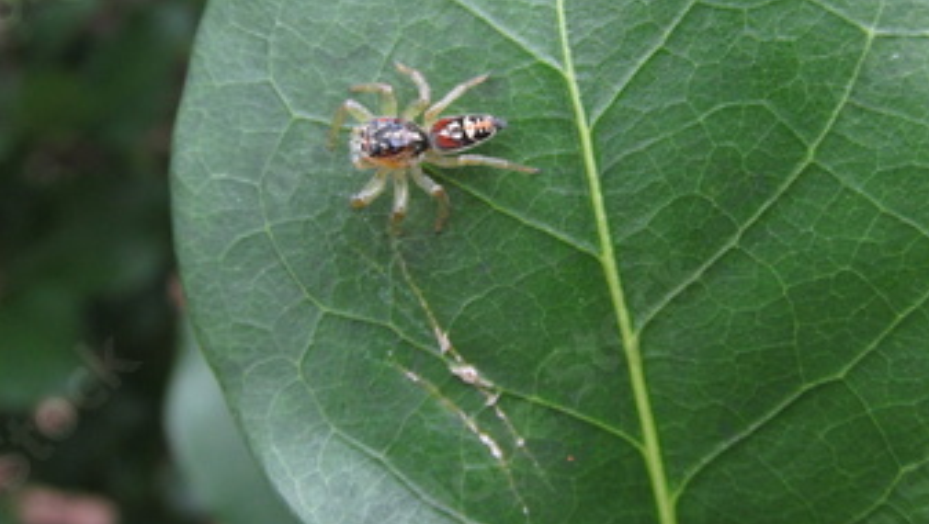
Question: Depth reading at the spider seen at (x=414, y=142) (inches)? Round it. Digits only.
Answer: 4

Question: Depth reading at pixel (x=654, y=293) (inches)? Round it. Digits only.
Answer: 3

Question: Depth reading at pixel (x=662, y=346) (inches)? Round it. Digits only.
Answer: 3

